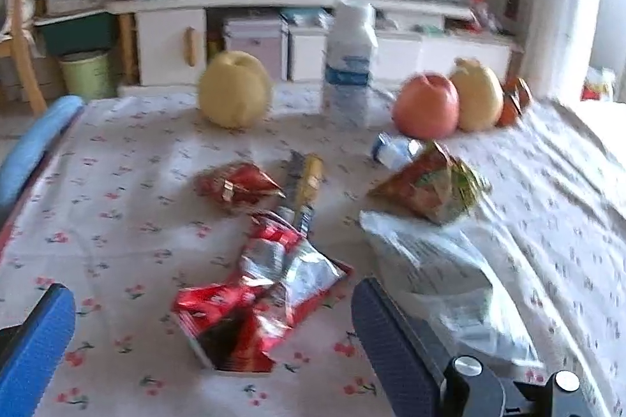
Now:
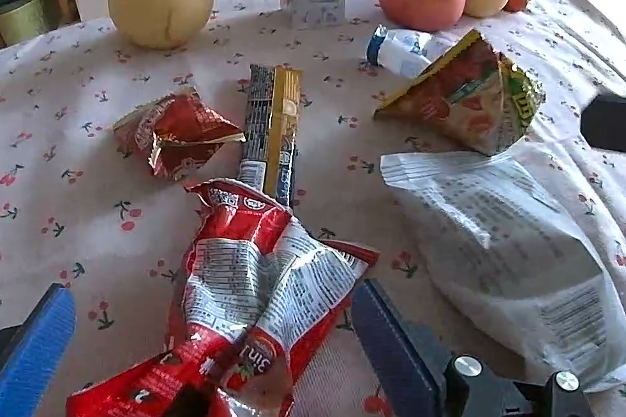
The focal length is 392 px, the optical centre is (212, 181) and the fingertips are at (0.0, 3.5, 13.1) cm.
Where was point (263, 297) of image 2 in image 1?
[283, 272]
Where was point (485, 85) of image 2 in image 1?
[437, 176]
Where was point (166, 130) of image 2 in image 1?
[237, 181]
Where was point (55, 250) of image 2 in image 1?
[150, 241]
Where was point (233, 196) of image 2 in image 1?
[271, 221]
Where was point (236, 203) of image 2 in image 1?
[273, 224]
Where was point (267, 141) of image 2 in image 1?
[296, 198]
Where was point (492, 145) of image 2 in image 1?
[441, 217]
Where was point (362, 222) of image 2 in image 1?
[345, 252]
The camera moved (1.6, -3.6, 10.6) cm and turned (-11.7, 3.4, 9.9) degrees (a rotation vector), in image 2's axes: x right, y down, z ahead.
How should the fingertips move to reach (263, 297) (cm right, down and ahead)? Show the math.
Match in image 1: (283, 272)
Lens distortion: small
Without the rotation = (283, 272) rotated by (11.7, -3.4, -9.9) degrees = (265, 179)
Shift in y = 179 - 297 = -118 px
Pixels from centre = 179 - 181 = -2 px
Depth = (focal length * move down - pixels from centre * move ahead) / shift = (392 * (-3.6) - (-2) * 10.6) / (-118) = (-1411.2 - (-21.2)) / (-118) = -1390 / (-118) = 11.8 cm
Right of the camera = (x - centre x) * depth / focal length = (263 - 212) * 11.8 / 392 = 1.5 cm
Down from the camera = (y - centre y) * depth / focal length = (297 - 181) * 11.8 / 392 = 3.5 cm
From the fingertips = (right, down, depth) - fingertips = (1.5, 3.5, 11.8) - (0.0, 3.5, 13.1) = (1.5, 0.0, -1.3) cm
Would closing now pinch that exact spot? yes
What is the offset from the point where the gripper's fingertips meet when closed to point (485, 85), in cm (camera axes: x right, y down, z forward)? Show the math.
Match in image 1: (437, 176)
Lens distortion: too large to triangulate
Depth by eye ~ 14.3 cm
Right of the camera ~ 12.4 cm
Down from the camera ~ -4.4 cm
From the fingertips = (right, down, depth) - fingertips = (12.4, -4.4, 14.3) - (0.0, 3.5, 13.1) = (12.4, -7.9, 1.2) cm
Would closing now pinch that exact spot? no
